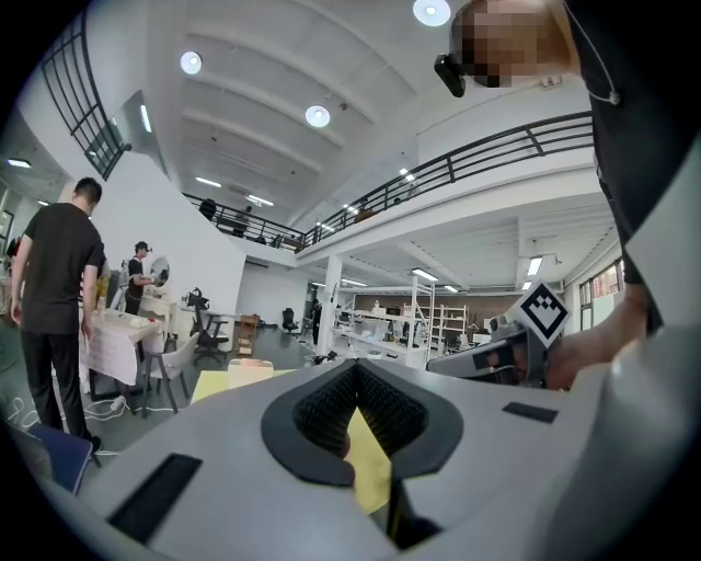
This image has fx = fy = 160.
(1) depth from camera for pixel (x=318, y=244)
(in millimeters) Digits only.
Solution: 4321
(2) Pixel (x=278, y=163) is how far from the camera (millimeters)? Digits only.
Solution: 5386
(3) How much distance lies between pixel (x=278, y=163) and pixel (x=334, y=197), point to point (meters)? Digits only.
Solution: 2.672
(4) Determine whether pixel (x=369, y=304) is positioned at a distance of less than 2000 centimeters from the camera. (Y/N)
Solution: Y
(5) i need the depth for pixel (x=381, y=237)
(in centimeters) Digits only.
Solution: 266.8
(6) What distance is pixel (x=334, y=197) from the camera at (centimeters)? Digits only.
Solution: 674.1
